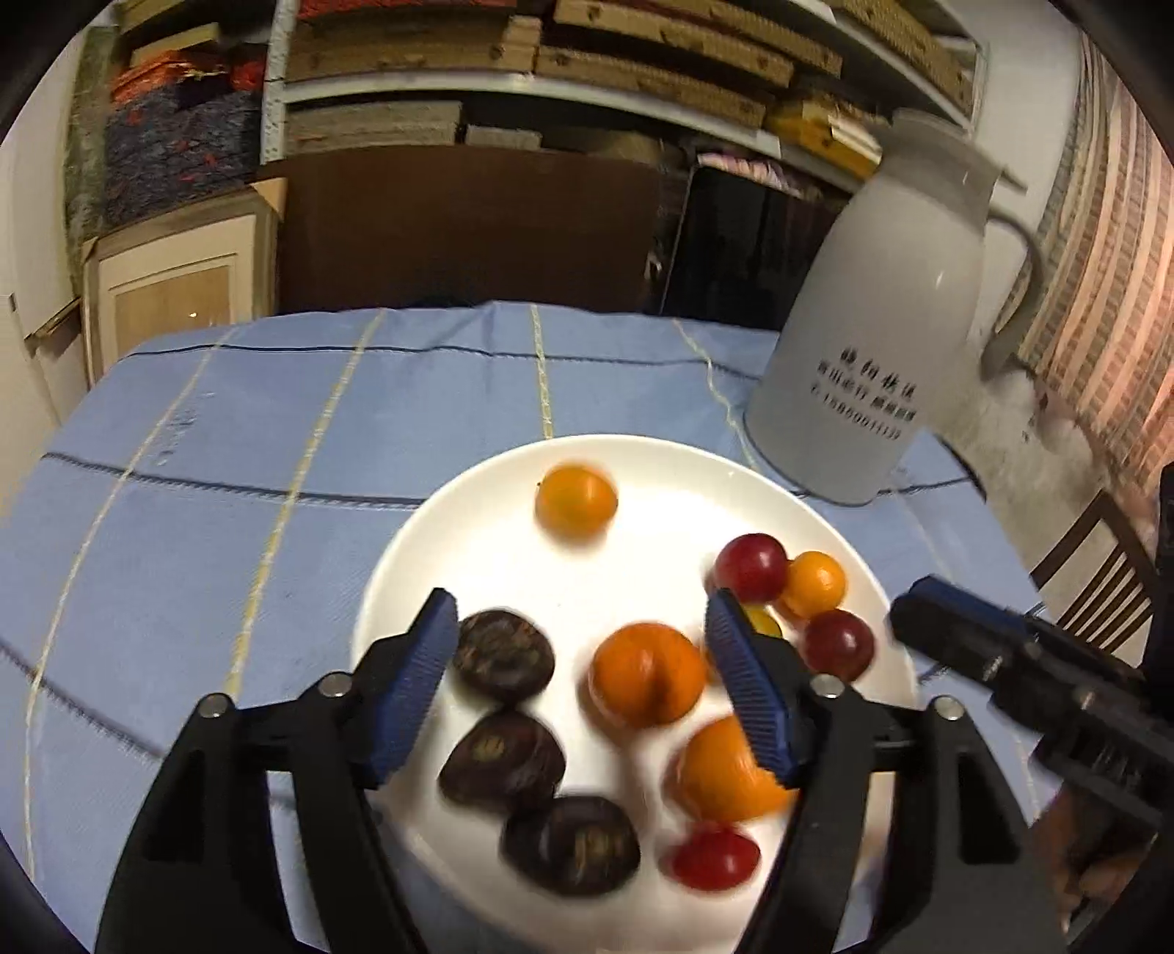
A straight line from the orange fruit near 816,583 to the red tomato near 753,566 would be 0.038 m long.
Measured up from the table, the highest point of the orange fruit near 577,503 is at 0.040 m.
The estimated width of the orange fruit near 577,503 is 0.039 m.
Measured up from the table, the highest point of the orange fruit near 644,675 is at 0.047 m.
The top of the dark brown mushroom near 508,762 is 0.041 m above the table.
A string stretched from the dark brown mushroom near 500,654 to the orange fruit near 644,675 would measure 0.052 m.
